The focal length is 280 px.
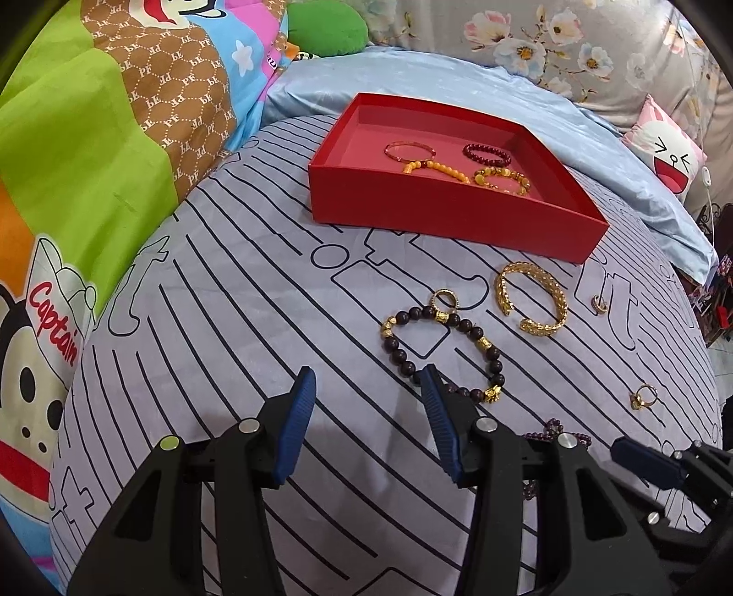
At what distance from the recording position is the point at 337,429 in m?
0.126

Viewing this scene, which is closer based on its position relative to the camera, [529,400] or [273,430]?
[273,430]

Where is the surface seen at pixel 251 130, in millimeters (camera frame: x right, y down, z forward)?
(-175, -254, 349)

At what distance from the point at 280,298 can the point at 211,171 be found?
8.53 inches

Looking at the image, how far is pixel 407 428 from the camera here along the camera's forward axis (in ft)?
0.419

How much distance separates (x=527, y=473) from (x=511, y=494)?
0.020m

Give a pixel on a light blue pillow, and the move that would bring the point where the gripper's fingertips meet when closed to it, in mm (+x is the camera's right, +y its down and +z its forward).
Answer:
(458, 77), offset (249, -630, 429)

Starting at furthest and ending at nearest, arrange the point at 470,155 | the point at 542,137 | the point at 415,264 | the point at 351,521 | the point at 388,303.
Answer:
1. the point at 542,137
2. the point at 470,155
3. the point at 415,264
4. the point at 388,303
5. the point at 351,521

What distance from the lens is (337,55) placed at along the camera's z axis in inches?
26.71

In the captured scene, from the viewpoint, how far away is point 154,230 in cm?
20.3

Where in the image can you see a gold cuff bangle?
(534, 300)

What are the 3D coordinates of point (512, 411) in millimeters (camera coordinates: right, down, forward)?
(82, 63, 133)

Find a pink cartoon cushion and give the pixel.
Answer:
(669,146)

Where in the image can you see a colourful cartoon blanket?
(91,151)

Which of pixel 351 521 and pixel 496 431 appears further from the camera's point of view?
pixel 351 521

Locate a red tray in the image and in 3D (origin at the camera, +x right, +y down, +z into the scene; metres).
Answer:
[440,216], at (0.053, -0.058, 0.190)

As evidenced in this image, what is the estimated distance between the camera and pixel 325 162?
0.206 meters

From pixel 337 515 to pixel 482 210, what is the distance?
8.00 inches

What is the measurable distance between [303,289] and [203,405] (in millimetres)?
92

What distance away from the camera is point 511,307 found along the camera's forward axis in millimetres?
169

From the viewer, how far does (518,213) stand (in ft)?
0.578

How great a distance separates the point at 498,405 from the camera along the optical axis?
13.5cm
